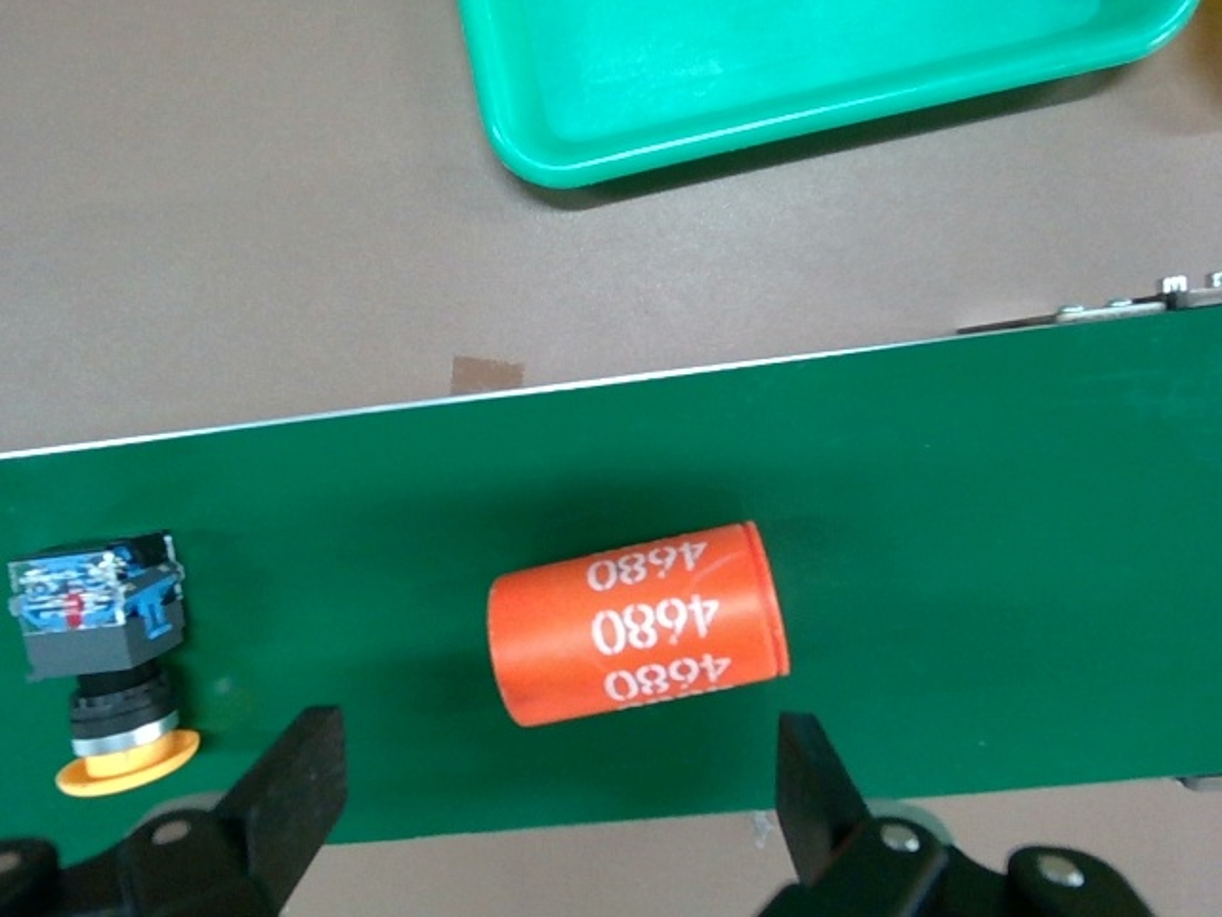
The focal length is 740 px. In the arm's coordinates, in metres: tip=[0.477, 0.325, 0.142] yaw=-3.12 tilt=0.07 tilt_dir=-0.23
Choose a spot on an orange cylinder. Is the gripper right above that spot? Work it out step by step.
Orange cylinder: pixel (634, 623)
Going straight down, the gripper lands at: (579, 684)
Offset right in the image ~ 0.014 m
Offset up in the image ~ 0.016 m
Image right, in the arm's axes = (cos(yaw), sin(yaw)) = (cos(-3.12), sin(-3.12)) = (-1.000, -0.022)
Image up, in the arm's axes = (-sin(yaw), cos(yaw)) = (0.022, -1.000)
Move = offset right * image right + offset up * image up = 0.014 * (-1.000, -0.022) + 0.016 * (0.022, -1.000) = (-0.014, -0.016) m
Target = tip + move = (0.477, 0.325) + (-0.014, -0.016) = (0.463, 0.309) m
Distance to move = sqrt((-0.014)**2 + (-0.016)**2) = 0.021 m
Lined up (within 0.02 m)? 0.021 >= 0.02, so no
